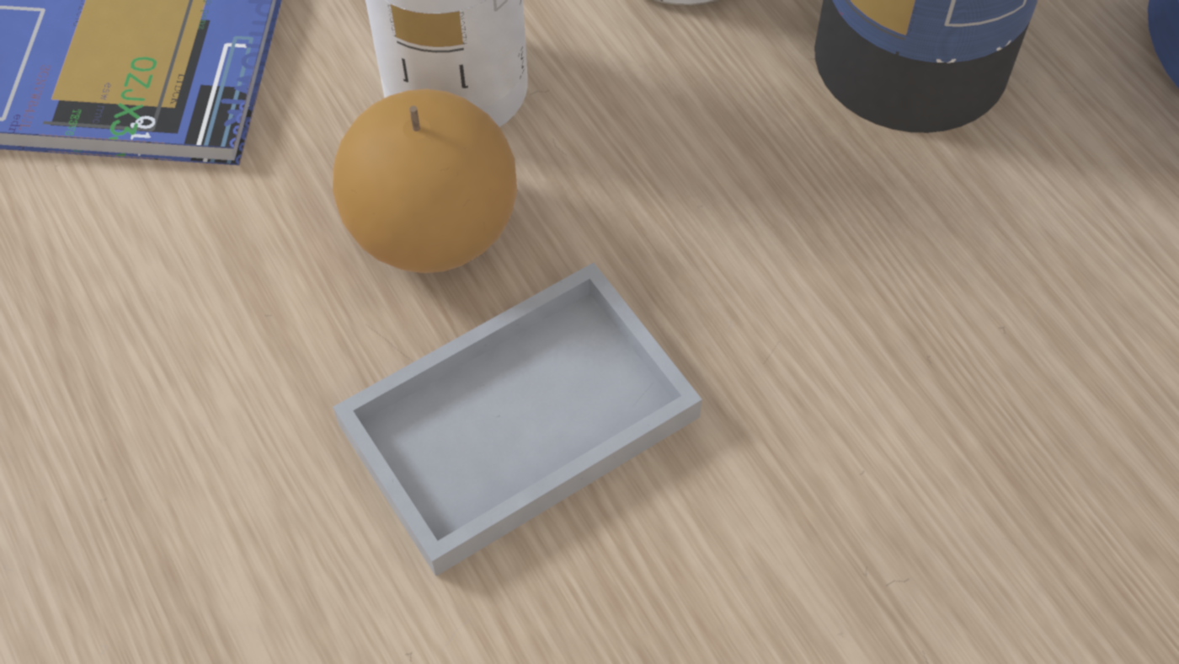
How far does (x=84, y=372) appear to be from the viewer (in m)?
0.508

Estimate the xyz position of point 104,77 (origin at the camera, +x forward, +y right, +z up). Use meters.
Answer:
(0.560, -0.183, 0.096)

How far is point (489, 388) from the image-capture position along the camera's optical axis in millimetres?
501

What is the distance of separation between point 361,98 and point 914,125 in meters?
0.210

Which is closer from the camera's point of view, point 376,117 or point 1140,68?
point 376,117

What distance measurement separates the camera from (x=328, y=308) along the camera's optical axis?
52.0 centimetres

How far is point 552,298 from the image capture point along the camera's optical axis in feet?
1.663

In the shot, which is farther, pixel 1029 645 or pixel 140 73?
pixel 140 73

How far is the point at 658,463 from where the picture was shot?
489 mm

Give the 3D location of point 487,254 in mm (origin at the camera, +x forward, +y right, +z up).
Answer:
(532, -37, 28)

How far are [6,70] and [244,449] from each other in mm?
188

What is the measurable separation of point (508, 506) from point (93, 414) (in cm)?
14.8

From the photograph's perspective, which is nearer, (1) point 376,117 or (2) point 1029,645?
(2) point 1029,645

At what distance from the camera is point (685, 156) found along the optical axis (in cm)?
55.4

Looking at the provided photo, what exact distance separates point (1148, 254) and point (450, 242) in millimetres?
249

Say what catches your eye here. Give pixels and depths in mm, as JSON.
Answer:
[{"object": "tray", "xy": [516, 415], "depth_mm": 495}]

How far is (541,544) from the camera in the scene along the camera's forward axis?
1.558 ft

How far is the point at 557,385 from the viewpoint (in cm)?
50.1
